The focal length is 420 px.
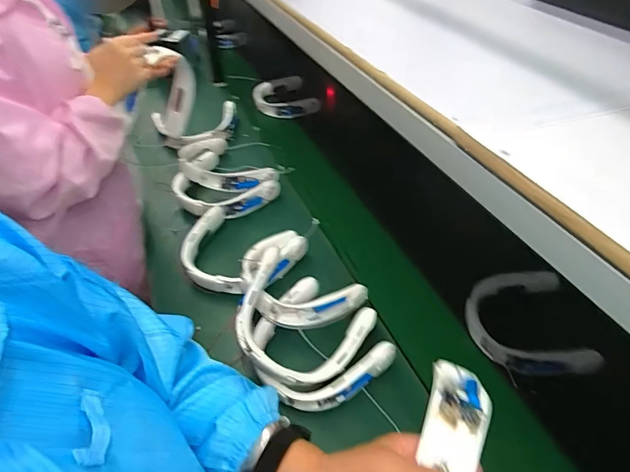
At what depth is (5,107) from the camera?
0.584 metres

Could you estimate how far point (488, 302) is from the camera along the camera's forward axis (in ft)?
2.811

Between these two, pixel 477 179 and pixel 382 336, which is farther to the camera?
pixel 382 336

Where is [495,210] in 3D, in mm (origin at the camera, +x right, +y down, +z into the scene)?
(187, -27, 430)

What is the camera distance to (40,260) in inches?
10.50

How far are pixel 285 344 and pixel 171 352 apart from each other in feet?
1.358

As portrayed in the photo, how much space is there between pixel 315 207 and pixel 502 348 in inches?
22.95

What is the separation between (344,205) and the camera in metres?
1.126

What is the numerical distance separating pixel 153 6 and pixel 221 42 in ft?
1.516

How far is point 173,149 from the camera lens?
1.309 m

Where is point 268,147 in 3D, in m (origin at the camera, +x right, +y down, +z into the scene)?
(-0.144, -0.277, 1.300)

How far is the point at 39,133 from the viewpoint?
632mm

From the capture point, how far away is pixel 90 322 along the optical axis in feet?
0.975

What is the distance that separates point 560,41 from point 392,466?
754 mm

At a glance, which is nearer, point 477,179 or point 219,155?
point 477,179

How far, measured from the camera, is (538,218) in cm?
37.6

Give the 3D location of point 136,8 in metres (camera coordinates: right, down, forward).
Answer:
(-0.931, -1.197, 2.187)

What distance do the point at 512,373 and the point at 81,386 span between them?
2.315 ft

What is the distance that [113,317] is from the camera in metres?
0.325

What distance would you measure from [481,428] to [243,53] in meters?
1.903

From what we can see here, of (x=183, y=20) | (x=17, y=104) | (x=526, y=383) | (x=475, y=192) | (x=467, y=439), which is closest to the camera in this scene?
(x=467, y=439)

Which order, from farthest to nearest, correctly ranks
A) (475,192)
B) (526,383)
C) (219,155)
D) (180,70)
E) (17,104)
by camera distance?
(219,155) > (180,70) > (526,383) > (17,104) > (475,192)

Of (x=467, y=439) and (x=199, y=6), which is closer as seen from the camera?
(x=467, y=439)
